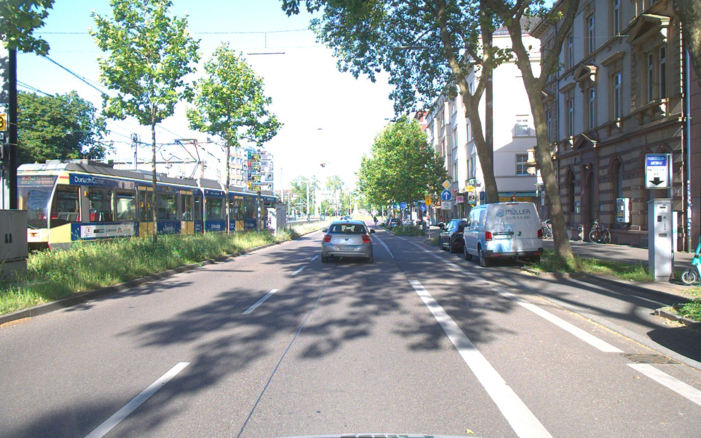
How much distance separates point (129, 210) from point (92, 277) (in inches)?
548

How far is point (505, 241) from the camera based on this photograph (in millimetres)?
18173

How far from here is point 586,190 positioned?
32.2m

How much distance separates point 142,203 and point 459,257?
14.1 meters

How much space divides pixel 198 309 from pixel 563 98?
3115cm

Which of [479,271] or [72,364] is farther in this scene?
[479,271]

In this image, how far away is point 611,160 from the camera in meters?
28.8

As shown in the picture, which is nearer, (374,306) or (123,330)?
(123,330)

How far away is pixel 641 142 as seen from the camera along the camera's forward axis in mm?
25340

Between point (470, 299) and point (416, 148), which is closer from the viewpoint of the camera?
point (470, 299)

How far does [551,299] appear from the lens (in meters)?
11.3

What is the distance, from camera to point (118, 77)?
17.7 meters

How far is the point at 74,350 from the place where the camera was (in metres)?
6.71

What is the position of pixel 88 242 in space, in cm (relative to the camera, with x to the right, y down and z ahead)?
(-815, 78, 1793)

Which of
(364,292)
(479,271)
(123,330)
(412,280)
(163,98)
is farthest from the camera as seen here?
(163,98)

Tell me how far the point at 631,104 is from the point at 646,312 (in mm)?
19862

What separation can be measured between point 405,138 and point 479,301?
43.7 meters

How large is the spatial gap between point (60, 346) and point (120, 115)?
43.9 ft

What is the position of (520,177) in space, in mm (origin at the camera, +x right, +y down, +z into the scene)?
(14987, -3319, 53640)

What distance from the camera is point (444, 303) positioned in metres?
10.6

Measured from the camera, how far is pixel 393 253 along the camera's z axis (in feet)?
82.8

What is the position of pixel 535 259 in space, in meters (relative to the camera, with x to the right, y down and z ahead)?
(5.44, 1.28, 17.89)

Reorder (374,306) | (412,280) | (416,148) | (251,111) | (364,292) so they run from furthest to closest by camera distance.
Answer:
(416,148), (251,111), (412,280), (364,292), (374,306)
